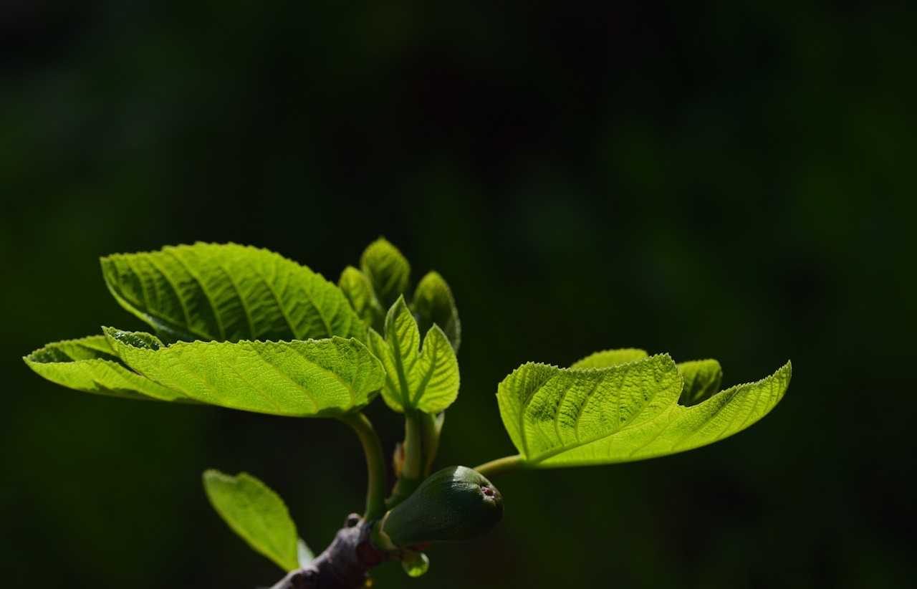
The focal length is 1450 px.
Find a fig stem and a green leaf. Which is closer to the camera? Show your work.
Fig stem: pixel (370, 464), depth ≈ 33.8 cm
Green leaf: pixel (621, 413), depth ≈ 30.3 cm
Compare the depths: 30.3 < 33.8
Closer: green leaf
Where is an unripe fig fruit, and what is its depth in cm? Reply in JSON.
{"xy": [445, 509], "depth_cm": 30.0}
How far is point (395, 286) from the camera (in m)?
0.375
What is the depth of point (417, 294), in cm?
37.5
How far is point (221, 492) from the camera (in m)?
0.386
